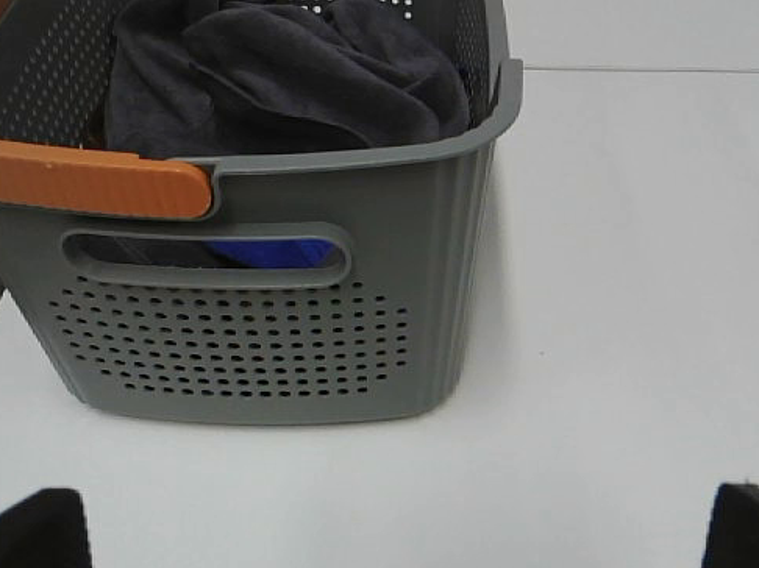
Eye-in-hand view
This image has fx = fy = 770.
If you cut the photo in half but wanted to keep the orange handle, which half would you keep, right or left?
left
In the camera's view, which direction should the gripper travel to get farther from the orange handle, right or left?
right
